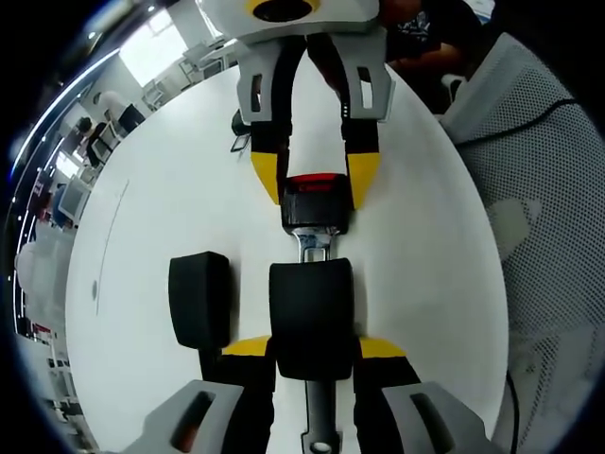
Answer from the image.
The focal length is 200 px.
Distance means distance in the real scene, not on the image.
what is distance between the spot at (x=412, y=245) and the spot at (x=293, y=222)
Answer in a sentence. The spot at (x=412, y=245) and the spot at (x=293, y=222) are 8.8 cm apart.
What's the range from the camera to the spot at (x=293, y=222)? Answer in a sentence. The spot at (x=293, y=222) has a depth from the camera of 14.0 cm.
Is the spot at (x=349, y=386) nearer than 20 cm to the camera or not? (Y/N) Y
